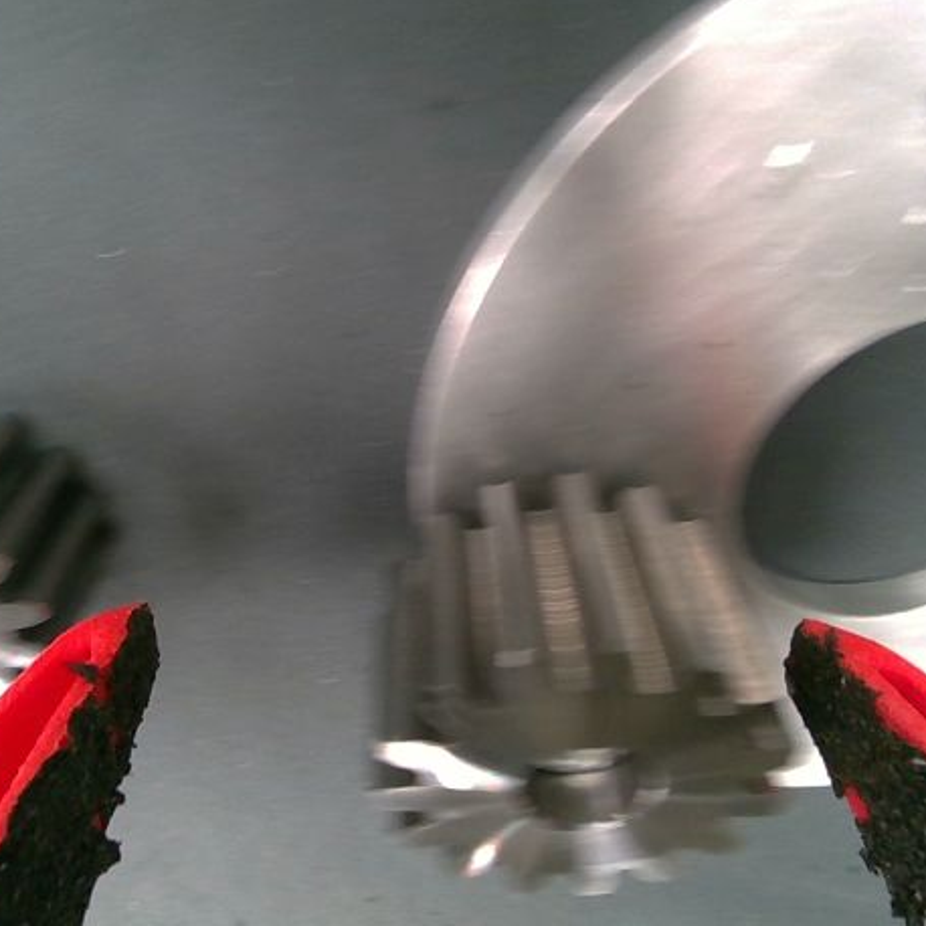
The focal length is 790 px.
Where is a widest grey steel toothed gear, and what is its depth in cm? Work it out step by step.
Location: (585, 724)
Edge pixels: (388, 659), (777, 710)
Apparent span = sqrt((777 - 388)^2 + (710 - 659)^2) = 392 px
Physical span ≈ 4.3 cm
Distance = focal length * physical span / apparent span = 790 * 4.3 / 392 = 8.7 cm
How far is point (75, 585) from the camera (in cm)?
11.1
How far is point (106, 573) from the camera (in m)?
0.125
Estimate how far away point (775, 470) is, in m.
0.111
